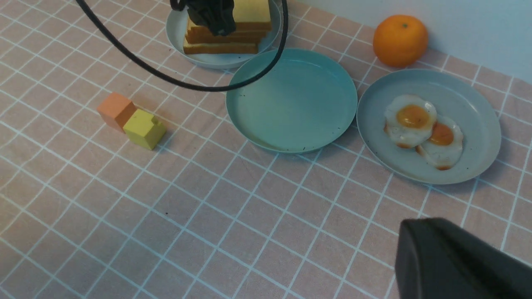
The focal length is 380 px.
Suppose someone at the camera is told the orange yolk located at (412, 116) is rightward of the orange cube located at (117, 108). Were they told the truth?

Yes.

Which way should the wrist camera pan, right or left, to bring the orange cube located at (117, 108) to the middle of the image?

Left.

Suppose the right arm holds the orange yolk and the left arm holds the pale plate located at (462, 105), each across its width. Which arm has its fingers farther apart, right arm or left arm?

Left arm.

Which of the orange yolk or the mint-green plate located at (292, 110) would need the larger backdrop to be photographed in full?

The mint-green plate.

With pixel columns counted from the left edge, is the orange yolk's column minus the centre column negative or positive?

Positive.

Going by the picture, should the pale plate located at (462, 105) be shifted right or left to make it more off-centre?

Right.

